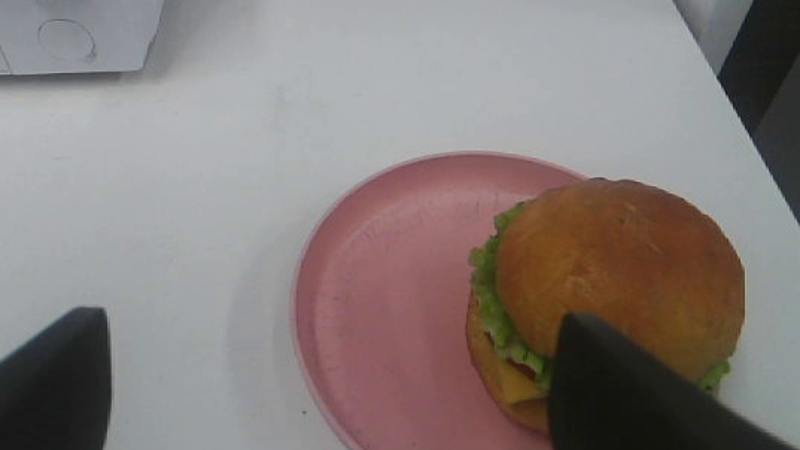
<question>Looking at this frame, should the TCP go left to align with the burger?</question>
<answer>No.</answer>
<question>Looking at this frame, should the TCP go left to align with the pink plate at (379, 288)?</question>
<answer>No.</answer>
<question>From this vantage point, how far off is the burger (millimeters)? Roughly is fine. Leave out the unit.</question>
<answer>283</answer>
